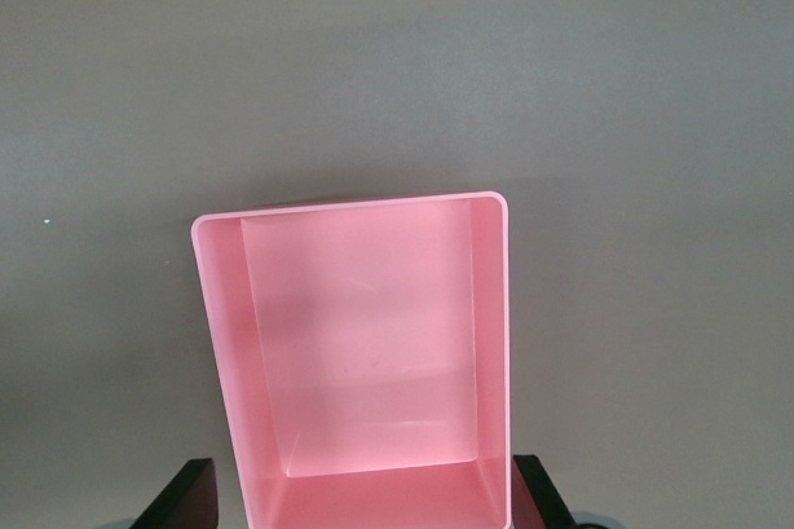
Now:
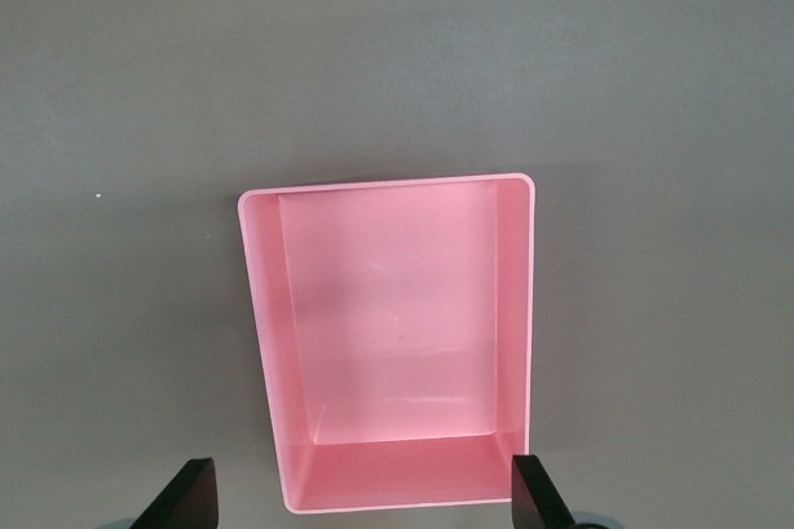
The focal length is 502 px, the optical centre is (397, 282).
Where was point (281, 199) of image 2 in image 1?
[243, 222]
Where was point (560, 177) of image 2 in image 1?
[536, 193]
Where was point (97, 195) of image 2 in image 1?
[46, 221]
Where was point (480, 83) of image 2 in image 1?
[449, 96]
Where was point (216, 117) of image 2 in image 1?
[172, 135]
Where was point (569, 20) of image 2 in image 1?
[540, 30]
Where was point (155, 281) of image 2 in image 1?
[112, 310]
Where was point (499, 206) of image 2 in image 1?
[473, 223]
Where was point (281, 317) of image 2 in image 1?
[246, 346]
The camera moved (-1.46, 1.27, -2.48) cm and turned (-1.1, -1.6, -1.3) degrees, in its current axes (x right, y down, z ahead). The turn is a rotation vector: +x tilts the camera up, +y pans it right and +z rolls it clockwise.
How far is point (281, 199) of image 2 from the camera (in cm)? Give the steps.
Match in image 1: (243, 222)
Lens distortion: small
Corrected for the turn = (243, 222) rotated by (1.1, 1.6, 1.3) degrees = (259, 209)
Disparity in x = 259 - 281 = -22 px
Pixels from centre = 259 - 397 = -138 px
Depth = (focal length · move right - pixels from centre · move ahead) / disparity = (502 · (-1.46) - (-138) · (-2.48)) / (-22) = (-732.92 - 342.24) / (-22) = -1075.16 / (-22) = 48.9 cm
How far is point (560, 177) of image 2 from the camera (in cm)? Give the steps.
Match in image 1: (536, 193)
Lens distortion: small
Corrected for the turn = (536, 193) rotated by (1.1, 1.6, 1.3) degrees = (554, 186)
Disparity in y = 186 - 177 = 9 px, too small to triangulate
Depth by eye ≈ 49.7 cm
